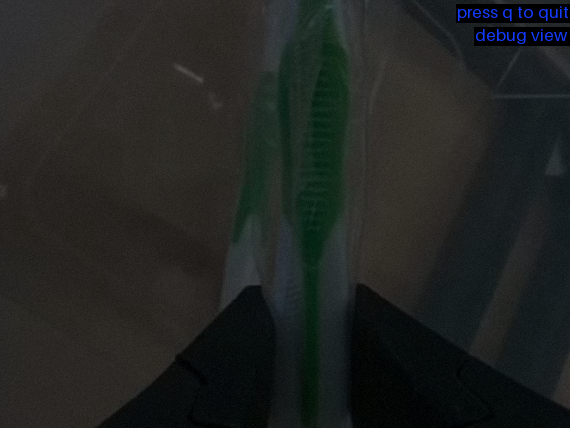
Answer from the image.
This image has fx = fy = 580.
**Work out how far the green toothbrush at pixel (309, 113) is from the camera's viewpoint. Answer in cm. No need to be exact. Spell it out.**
Ten centimetres.

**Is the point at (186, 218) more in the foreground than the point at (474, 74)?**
Yes.

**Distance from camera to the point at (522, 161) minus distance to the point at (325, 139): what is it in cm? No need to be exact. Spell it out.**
Nineteen centimetres.

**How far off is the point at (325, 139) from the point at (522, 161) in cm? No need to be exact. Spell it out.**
Twenty-two centimetres.

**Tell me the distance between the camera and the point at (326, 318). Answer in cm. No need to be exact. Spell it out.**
Ten centimetres.

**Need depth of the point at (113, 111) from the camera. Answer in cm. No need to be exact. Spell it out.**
Twenty-one centimetres.

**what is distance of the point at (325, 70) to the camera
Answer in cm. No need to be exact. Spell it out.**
Ten centimetres.

